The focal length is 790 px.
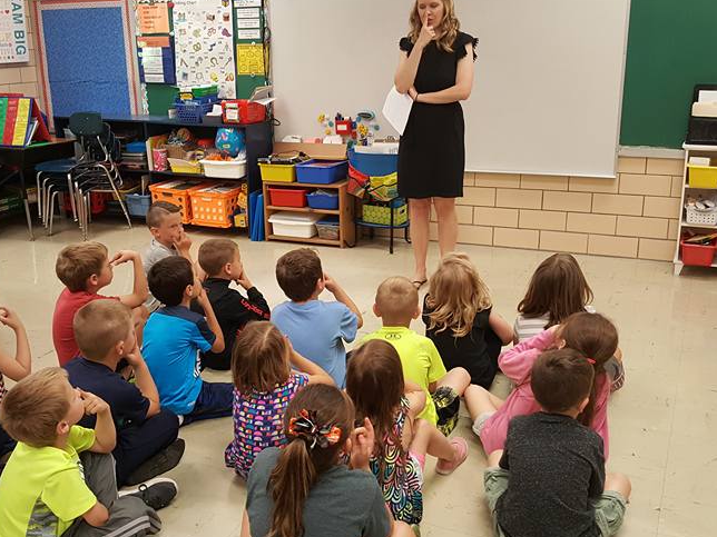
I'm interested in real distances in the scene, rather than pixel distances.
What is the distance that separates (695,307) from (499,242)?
161 centimetres

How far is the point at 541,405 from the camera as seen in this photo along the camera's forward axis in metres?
2.25

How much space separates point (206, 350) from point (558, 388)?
1.46 m

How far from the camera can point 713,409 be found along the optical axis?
335cm

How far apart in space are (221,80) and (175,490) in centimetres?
440

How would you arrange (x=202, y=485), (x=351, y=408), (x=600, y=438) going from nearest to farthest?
1. (x=351, y=408)
2. (x=600, y=438)
3. (x=202, y=485)

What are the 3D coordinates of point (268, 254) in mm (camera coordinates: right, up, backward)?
(-655, 106, -5739)

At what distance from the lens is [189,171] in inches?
247

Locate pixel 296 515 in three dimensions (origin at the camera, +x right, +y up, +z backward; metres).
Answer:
(-0.14, -0.55, -1.76)

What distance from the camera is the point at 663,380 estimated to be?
3.61 metres

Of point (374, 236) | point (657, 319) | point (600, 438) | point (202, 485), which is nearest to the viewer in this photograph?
point (600, 438)

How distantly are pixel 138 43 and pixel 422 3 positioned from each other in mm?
3200

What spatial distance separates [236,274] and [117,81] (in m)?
4.11

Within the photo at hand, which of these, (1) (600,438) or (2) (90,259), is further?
(2) (90,259)

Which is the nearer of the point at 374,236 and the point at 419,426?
the point at 419,426

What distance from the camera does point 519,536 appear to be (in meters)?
2.30

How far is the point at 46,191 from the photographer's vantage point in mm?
6260

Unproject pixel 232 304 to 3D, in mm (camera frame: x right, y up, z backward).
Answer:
(-548, -154, -3403)

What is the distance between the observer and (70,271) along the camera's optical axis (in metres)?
2.98

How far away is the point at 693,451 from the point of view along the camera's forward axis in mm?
3027

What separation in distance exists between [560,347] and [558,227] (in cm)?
308

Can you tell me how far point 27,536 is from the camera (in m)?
2.02
